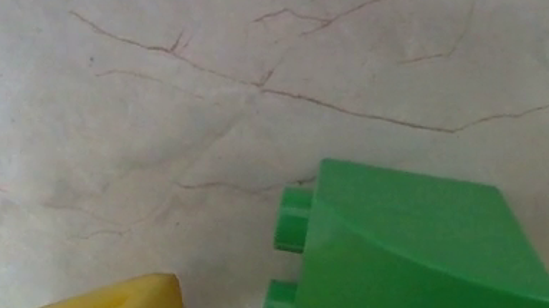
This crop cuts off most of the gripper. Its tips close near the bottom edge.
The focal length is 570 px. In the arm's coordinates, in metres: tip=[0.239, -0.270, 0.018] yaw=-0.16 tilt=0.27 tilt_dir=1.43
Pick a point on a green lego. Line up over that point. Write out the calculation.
Green lego: pixel (422, 284)
Where the gripper would land: (339, 304)
Error right in the image ≈ 0.009 m
Error up in the image ≈ 0.020 m
Image right, in the arm's axes = (cos(yaw), sin(yaw)) = (cos(-0.16), sin(-0.16)) = (0.987, -0.159)
Image up, in the arm's axes = (-sin(yaw), cos(yaw)) = (0.159, 0.987)
Move = error right × image right + error up × image up = 0.009 × (0.987, -0.159) + 0.020 × (0.159, 0.987) = (0.012, 0.018) m
Target = tip + move = (0.239, -0.270) + (0.012, 0.018) = (0.251, -0.252) m
Length of the move = √(0.012² + 0.018²) = 0.022 m
Lined up to begin with (within 0.02 m)? 0.022 ≥ 0.02, so no
